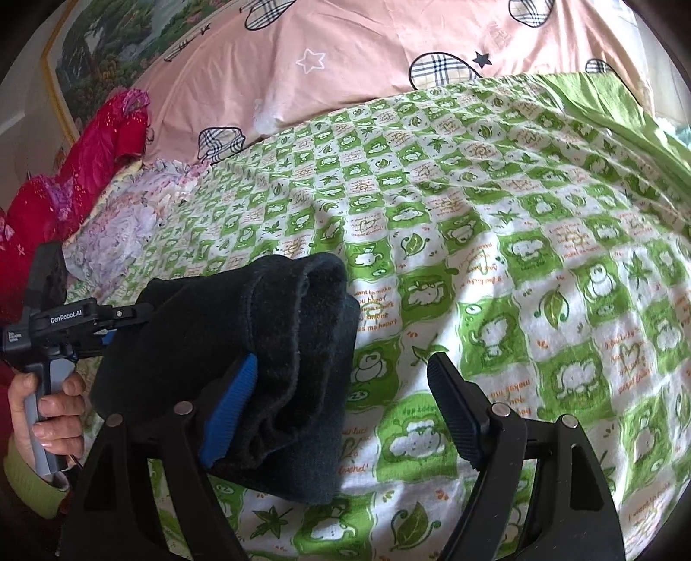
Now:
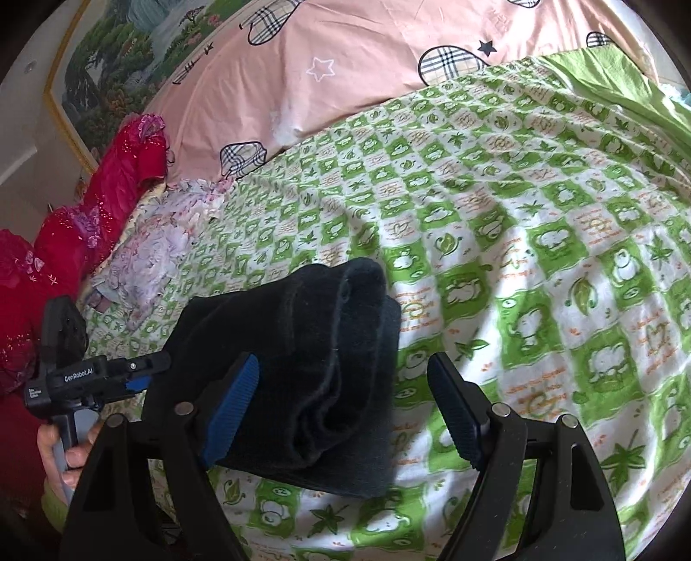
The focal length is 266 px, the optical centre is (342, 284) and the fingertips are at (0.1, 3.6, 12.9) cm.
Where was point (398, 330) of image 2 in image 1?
[355, 329]
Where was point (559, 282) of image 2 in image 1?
[529, 292]
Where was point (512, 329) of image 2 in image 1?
[475, 336]
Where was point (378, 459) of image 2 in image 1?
[324, 464]
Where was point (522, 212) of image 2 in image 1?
[496, 219]
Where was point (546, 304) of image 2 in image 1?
[513, 313]
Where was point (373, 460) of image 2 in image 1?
[319, 465]
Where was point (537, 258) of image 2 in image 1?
[507, 266]
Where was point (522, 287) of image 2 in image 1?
[488, 294]
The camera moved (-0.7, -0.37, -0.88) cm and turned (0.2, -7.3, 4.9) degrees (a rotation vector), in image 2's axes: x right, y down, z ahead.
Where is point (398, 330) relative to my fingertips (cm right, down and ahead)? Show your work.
Same point in image 1: (355, 329)
Lens distortion: small
Without the rotation = (355, 329) rotated by (-0.2, 7.3, -4.9) degrees = (393, 328)
Shift in x = 393 − 398 = -5 px, too small to triangulate
Depth by eye ≈ 17.1 cm
Right of the camera = (x − centre x) × depth / focal length = (398 − 342) × 17.1 / 266 = 3.6 cm
Down from the camera = (y − centre y) × depth / focal length = (330 − 284) × 17.1 / 266 = 3.0 cm
From the fingertips = (right, down, depth) − fingertips = (3.6, 3.0, 17.1) − (0.1, 3.6, 12.9) = (3.5, -0.6, 4.2) cm
Between the fingers? no
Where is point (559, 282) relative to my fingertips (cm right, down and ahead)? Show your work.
Same point in image 1: (529, 292)
Lens distortion: too large to triangulate
Depth by eye ≈ 12.2 cm
Right of the camera ≈ 13.3 cm
Down from the camera ≈ -0.1 cm
From the fingertips = (right, down, depth) − fingertips = (13.3, -0.1, 12.2) − (0.1, 3.6, 12.9) = (13.2, -3.7, -0.7) cm
Between the fingers? no
